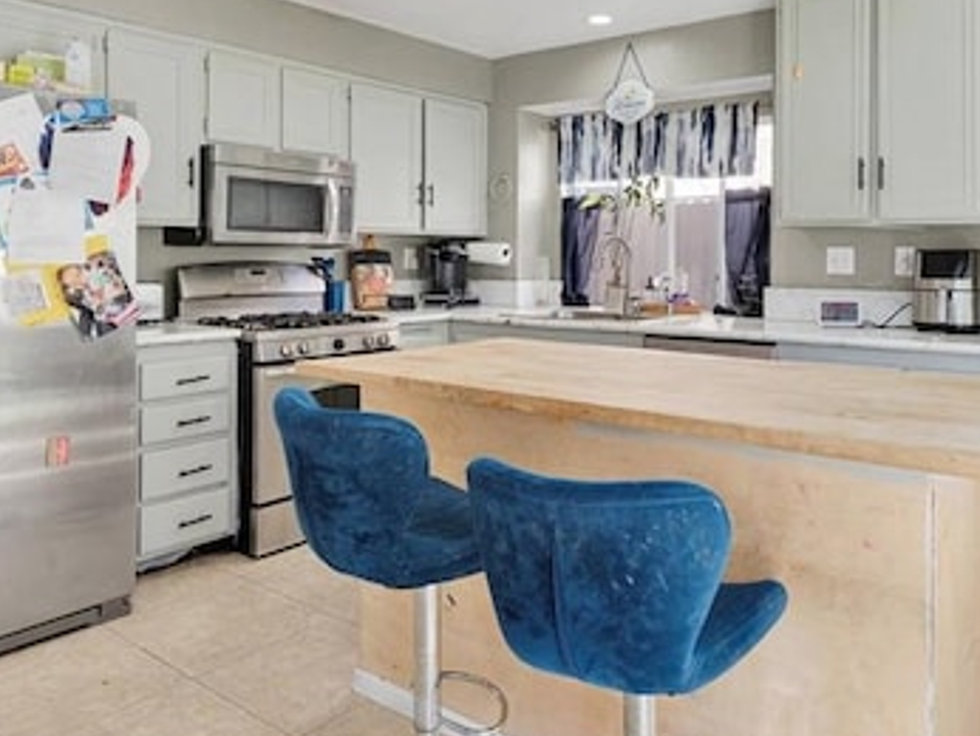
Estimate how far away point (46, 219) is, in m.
2.670
